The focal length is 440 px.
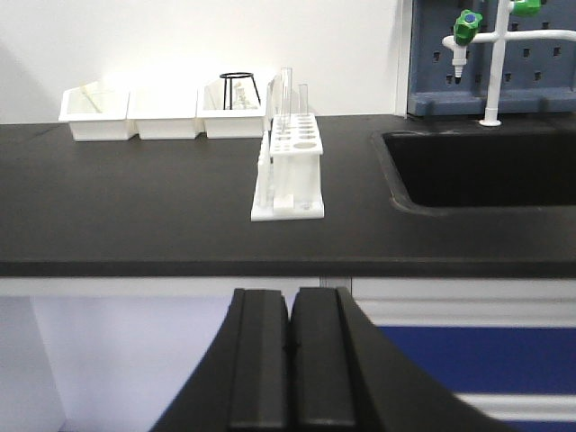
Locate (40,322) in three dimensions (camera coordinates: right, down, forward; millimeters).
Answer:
(-566, 278, 1036)

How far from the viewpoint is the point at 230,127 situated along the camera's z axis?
100.6cm

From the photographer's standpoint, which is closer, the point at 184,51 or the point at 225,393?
the point at 225,393

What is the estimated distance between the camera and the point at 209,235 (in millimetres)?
570

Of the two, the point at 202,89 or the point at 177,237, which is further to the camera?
the point at 202,89

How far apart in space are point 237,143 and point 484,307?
610 mm

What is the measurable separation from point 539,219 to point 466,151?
0.427 m

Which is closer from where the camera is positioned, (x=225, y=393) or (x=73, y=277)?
(x=225, y=393)

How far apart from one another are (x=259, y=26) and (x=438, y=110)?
0.485m

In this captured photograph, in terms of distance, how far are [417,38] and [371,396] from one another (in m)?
1.125

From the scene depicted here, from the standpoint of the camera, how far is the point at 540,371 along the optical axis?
1.835 ft

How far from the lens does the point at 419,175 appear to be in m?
1.000

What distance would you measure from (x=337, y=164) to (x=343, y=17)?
0.485m

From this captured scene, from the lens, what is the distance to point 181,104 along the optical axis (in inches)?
47.10

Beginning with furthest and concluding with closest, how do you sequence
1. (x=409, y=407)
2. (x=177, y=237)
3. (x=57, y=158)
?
(x=57, y=158)
(x=177, y=237)
(x=409, y=407)

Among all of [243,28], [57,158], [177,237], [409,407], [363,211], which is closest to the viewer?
[409,407]

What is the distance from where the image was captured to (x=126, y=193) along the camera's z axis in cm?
71.7

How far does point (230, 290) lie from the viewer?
526mm

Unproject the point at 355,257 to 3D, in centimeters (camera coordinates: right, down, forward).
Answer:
(7.7, 6.4, 50.6)

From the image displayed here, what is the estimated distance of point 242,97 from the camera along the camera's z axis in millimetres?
1071

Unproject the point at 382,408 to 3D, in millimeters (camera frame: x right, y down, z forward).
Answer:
(15, 32, 71)

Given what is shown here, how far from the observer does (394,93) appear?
3.795 feet

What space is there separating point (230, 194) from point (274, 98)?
1.782 feet
